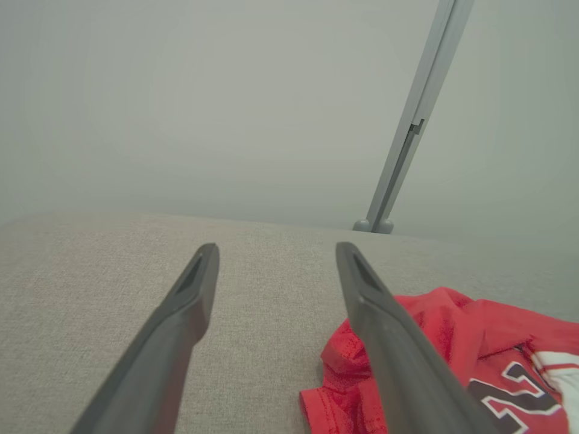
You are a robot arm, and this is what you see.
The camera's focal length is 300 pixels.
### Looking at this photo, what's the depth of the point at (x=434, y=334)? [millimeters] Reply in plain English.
The point at (x=434, y=334) sits 201 mm from the camera.

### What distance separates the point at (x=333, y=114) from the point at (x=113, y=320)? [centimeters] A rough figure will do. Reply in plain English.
The point at (x=113, y=320) lies at a distance from the point at (x=333, y=114) of about 56 cm.

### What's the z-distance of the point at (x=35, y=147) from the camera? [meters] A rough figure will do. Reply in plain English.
Measured from the camera, the point at (x=35, y=147) is 0.62 m away.

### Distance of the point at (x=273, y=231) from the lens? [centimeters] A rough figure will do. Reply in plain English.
Seen from the camera, the point at (x=273, y=231) lies at a depth of 43 cm.

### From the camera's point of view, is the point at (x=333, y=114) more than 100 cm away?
No.

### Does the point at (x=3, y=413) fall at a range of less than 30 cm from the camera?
Yes.

